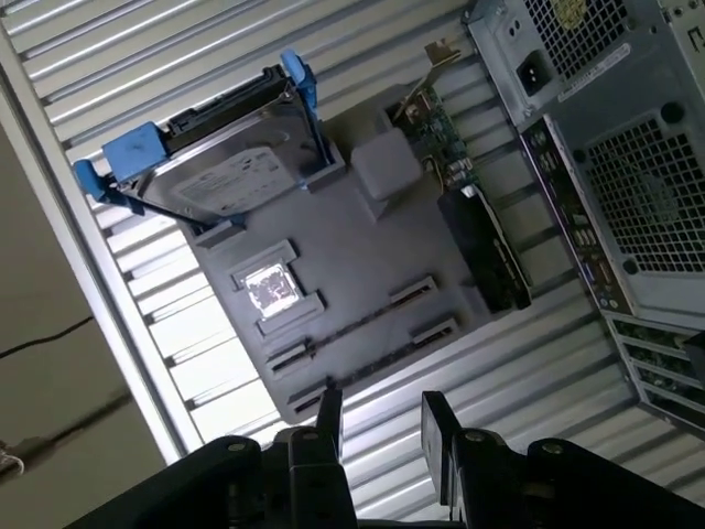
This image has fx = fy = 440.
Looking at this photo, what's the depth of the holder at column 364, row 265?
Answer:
13.8 in.
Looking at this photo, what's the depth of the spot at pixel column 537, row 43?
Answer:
11.7 in.
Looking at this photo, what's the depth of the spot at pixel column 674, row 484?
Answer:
14.3 in.
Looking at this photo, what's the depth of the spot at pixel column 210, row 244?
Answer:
13.1 in.
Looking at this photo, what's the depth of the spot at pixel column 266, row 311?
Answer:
13.4 in.
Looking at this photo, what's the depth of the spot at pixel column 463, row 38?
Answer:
14.0 in.
